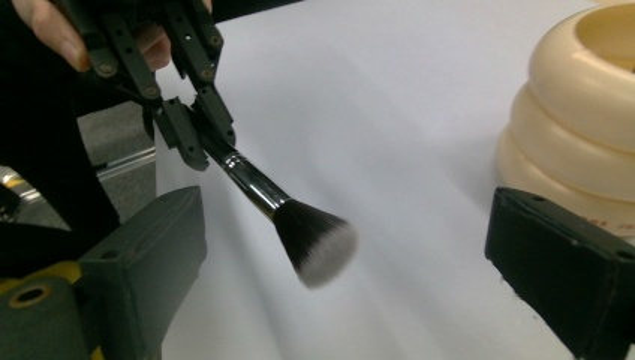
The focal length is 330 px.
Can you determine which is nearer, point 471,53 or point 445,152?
point 445,152

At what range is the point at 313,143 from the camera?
0.28 m

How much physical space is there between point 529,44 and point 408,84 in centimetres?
14.0

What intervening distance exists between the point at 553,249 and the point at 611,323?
0.02 meters

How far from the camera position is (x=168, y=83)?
37.3 centimetres

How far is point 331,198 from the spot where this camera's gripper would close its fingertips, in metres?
0.13

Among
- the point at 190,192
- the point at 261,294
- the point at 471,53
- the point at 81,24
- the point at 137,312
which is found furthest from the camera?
the point at 471,53

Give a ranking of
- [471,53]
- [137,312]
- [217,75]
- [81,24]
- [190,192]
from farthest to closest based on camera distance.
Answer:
[217,75]
[471,53]
[81,24]
[190,192]
[137,312]

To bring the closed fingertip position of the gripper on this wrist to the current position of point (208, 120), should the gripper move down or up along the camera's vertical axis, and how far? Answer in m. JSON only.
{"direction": "up", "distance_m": 0.039}

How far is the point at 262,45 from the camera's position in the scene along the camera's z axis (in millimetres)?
403

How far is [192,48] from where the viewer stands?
185 mm

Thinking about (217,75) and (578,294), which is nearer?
(578,294)

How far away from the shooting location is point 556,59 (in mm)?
159

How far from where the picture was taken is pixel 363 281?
195mm

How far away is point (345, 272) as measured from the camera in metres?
0.20

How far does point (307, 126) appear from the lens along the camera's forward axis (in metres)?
0.29

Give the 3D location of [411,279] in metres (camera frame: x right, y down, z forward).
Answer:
(0.056, 0.059, 0.192)

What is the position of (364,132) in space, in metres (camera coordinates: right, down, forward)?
(0.041, -0.040, 0.278)

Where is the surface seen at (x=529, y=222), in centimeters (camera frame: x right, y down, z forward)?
(5.2, 1.1, 7.8)

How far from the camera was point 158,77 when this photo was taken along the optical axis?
0.39 metres

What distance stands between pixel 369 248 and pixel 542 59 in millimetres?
141

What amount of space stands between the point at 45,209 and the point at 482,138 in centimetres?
148.7

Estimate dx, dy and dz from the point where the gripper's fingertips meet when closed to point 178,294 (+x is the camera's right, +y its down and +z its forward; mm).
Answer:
(-42, 22, -34)

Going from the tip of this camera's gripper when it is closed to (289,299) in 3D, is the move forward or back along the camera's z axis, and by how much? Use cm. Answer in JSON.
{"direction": "forward", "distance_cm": 8.1}

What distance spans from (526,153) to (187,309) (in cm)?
22.5

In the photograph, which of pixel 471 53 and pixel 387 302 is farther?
pixel 471 53

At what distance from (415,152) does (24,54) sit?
0.32 meters
